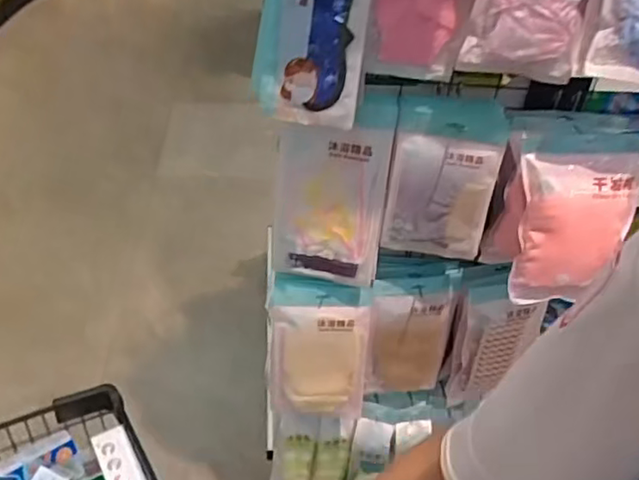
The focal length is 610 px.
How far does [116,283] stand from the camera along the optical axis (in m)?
1.939

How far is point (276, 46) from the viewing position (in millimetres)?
639

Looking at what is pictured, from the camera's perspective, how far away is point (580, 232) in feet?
2.545

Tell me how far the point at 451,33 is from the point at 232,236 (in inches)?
59.84

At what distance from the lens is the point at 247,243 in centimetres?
211.6

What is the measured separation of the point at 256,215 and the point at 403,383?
118.7 centimetres

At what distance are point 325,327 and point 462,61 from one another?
464 millimetres

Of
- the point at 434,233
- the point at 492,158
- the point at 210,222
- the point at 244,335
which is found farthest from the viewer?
the point at 210,222

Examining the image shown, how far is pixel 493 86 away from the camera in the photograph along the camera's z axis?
0.778 m

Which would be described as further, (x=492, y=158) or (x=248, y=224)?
(x=248, y=224)

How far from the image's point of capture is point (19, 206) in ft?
6.436

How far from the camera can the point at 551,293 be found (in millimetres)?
816

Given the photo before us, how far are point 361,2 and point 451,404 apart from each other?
0.752m

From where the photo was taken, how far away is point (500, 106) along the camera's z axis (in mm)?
773

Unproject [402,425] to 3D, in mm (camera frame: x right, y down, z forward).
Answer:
(151, 334, 1132)

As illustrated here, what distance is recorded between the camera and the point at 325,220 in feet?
2.768

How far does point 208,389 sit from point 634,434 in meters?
1.423

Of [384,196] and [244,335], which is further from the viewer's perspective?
[244,335]

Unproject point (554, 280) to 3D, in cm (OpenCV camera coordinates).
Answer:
(30.6, 5.2, 79.8)

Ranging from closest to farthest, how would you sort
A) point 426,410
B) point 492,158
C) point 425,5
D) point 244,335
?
point 425,5, point 492,158, point 426,410, point 244,335

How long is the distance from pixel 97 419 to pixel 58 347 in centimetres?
98.2

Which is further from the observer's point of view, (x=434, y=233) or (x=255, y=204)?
(x=255, y=204)

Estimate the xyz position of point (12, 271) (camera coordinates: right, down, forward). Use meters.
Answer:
(-0.944, 0.096, 1.873)
